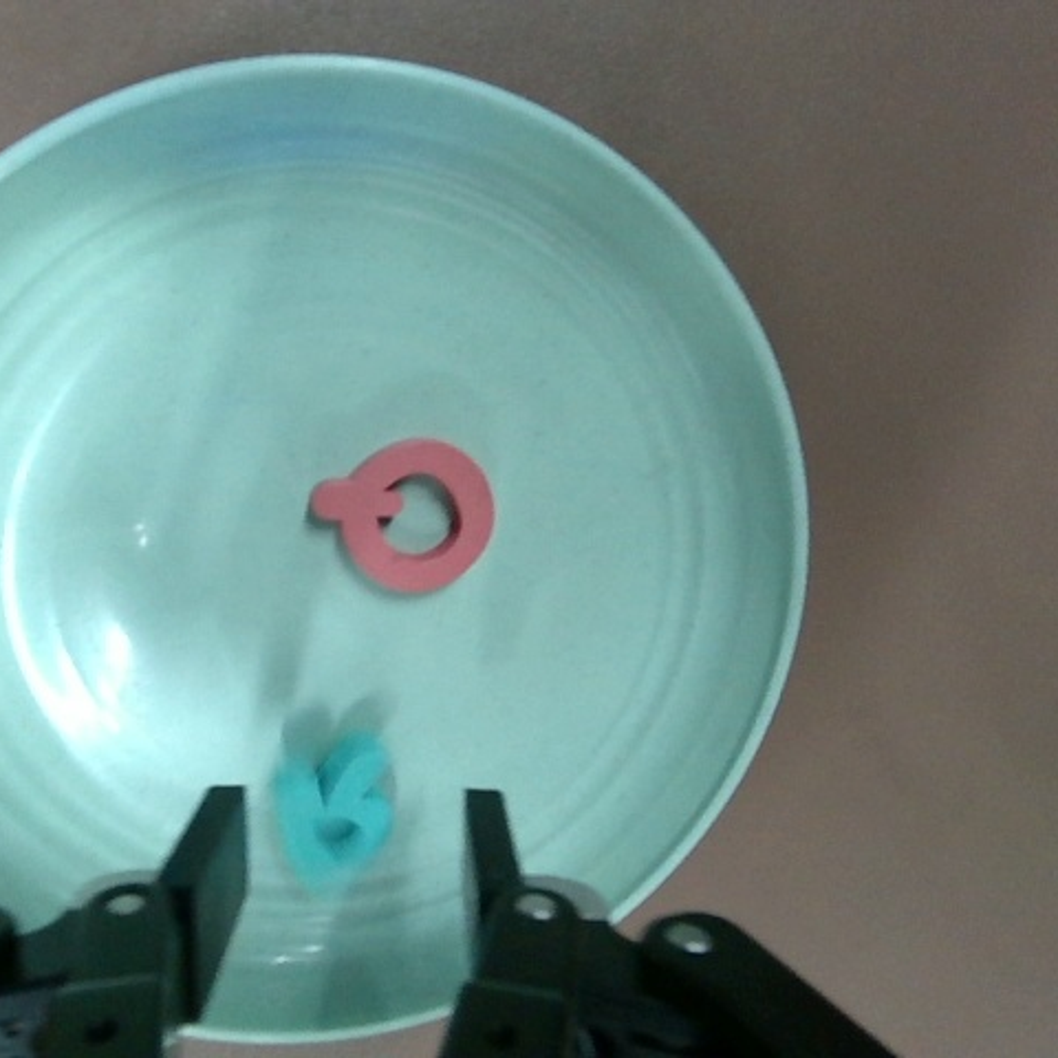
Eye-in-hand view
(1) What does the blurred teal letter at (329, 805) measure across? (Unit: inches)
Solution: 1.0 inches
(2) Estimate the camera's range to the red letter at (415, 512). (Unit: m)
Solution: 0.190 metres
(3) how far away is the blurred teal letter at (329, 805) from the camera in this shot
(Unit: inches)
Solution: 7.6 inches
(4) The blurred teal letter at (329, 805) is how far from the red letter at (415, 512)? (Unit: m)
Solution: 0.069 metres
